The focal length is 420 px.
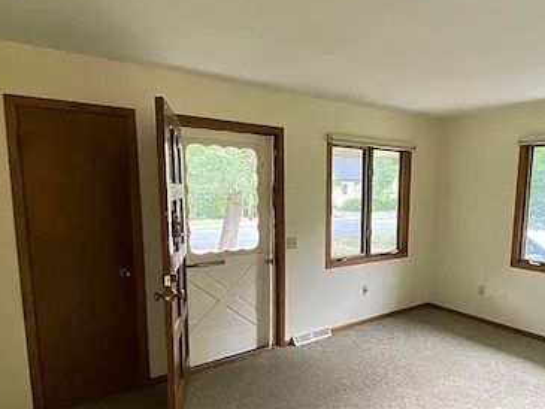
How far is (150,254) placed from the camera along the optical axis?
314cm

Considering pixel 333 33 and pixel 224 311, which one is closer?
pixel 333 33

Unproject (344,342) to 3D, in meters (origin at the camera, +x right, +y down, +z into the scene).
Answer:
(0.70, 1.33, 3.84)

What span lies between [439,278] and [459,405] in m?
2.35

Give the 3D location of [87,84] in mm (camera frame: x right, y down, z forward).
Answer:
(-1137, -740, 2939)

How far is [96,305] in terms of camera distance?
118 inches

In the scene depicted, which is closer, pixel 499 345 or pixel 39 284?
pixel 39 284

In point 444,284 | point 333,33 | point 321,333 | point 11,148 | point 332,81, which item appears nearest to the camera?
point 333,33

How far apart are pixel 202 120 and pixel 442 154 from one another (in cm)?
288

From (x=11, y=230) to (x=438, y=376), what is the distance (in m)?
3.09

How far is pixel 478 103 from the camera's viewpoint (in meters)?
3.77

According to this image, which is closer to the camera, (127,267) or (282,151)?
(127,267)

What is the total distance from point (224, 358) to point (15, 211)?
6.14 ft

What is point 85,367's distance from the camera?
3.00 meters

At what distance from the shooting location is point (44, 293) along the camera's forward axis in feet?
9.35

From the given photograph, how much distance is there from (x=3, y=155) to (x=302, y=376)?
246 cm

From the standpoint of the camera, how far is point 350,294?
4218 millimetres

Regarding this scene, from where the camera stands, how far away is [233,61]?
2856 mm

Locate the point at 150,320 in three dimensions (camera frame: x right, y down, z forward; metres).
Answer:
(-0.87, 0.86, 3.16)

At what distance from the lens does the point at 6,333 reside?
275cm

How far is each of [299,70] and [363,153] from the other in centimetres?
158

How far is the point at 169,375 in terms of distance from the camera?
94.1 inches

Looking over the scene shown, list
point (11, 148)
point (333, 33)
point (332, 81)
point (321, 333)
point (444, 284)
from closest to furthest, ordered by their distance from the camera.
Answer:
point (333, 33), point (11, 148), point (332, 81), point (321, 333), point (444, 284)
